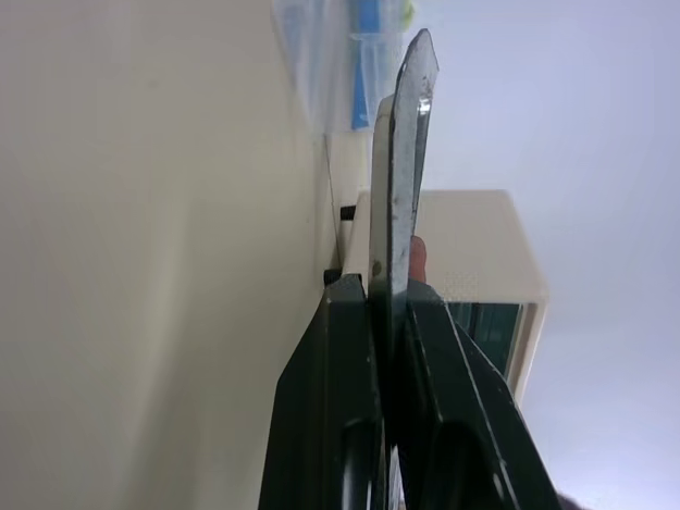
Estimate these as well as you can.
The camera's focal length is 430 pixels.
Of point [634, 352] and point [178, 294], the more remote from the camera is point [634, 352].
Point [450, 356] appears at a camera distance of 2.5 inches.
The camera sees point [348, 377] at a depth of 2.4 inches.
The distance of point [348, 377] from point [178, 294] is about 2.6 inches.
